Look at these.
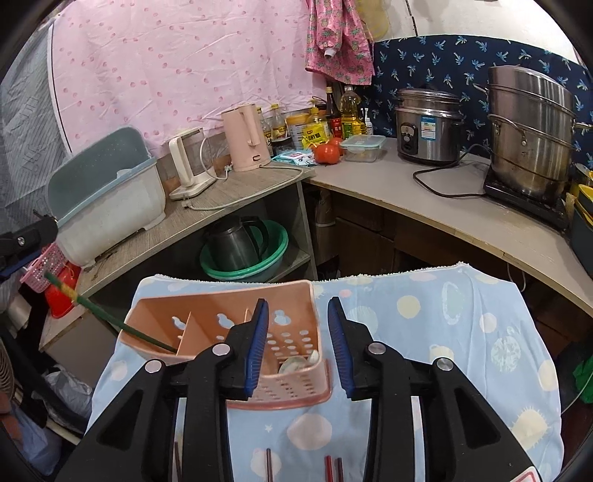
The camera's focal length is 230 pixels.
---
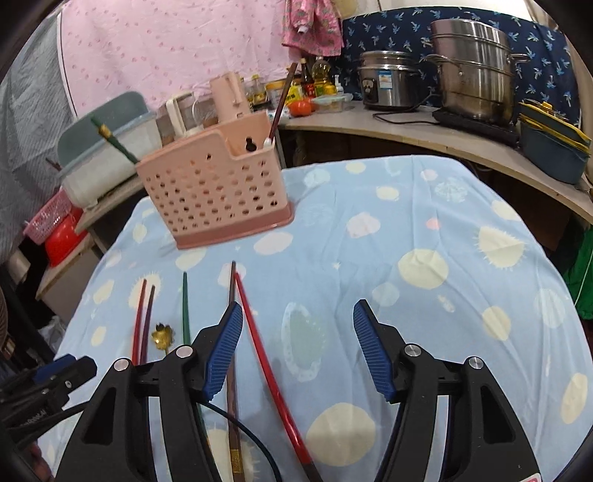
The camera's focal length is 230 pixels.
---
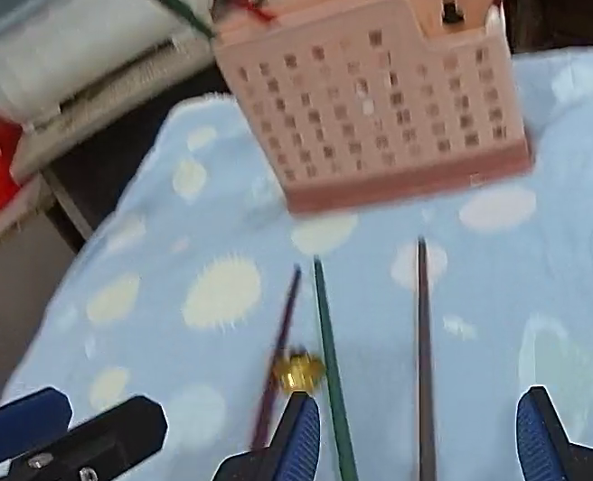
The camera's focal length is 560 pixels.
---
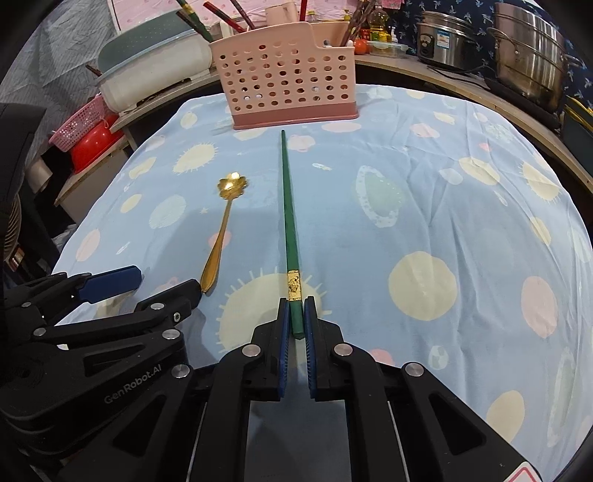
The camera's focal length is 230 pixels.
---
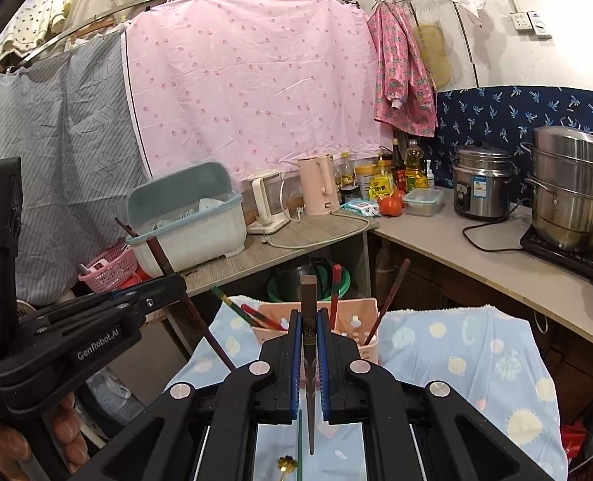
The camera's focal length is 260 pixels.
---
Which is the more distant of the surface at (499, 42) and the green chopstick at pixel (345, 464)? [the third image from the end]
The surface at (499, 42).

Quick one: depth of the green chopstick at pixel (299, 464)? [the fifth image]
It's roughly 25.6 centimetres from the lens.

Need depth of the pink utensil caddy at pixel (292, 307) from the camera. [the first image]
That's 19.1 centimetres.

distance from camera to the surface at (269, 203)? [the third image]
Depth: 45.1 centimetres.

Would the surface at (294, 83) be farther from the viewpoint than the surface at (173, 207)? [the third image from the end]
No

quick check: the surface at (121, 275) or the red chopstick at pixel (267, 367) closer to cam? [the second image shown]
The red chopstick at pixel (267, 367), by the look of it.

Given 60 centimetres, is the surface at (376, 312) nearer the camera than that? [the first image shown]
Yes

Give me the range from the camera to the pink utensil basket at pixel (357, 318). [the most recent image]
Its depth is about 37.7 centimetres.

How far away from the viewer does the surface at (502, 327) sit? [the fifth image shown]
The depth is 34.7 centimetres.

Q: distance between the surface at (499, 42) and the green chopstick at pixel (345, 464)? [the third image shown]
About 24.9 centimetres apart.

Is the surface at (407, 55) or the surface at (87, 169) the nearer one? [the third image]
the surface at (407, 55)

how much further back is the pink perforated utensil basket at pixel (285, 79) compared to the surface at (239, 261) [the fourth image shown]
The pink perforated utensil basket at pixel (285, 79) is 8.2 centimetres farther back.

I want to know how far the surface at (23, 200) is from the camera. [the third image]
Roughly 81.2 centimetres.

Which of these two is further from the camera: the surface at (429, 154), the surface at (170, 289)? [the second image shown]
The surface at (429, 154) sits farther back.

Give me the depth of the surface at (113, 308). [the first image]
About 50.5 centimetres.

